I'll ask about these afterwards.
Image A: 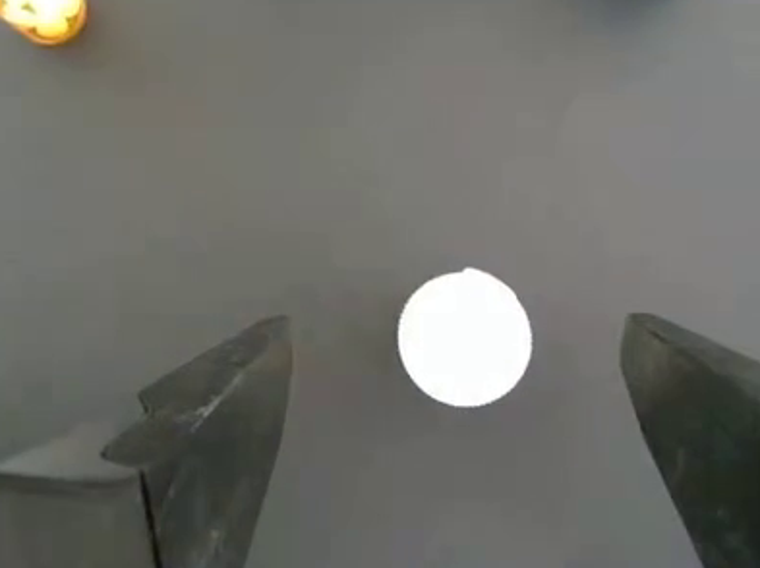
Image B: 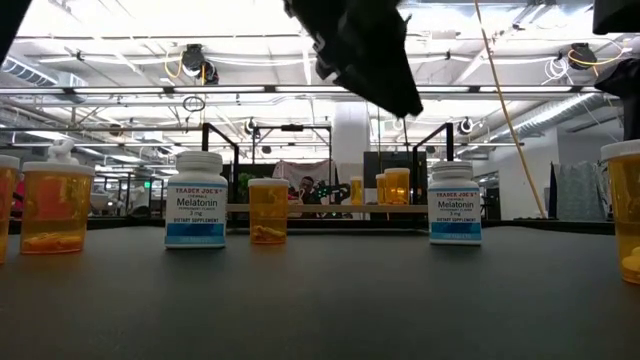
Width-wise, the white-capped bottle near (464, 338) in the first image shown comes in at 0.027m.
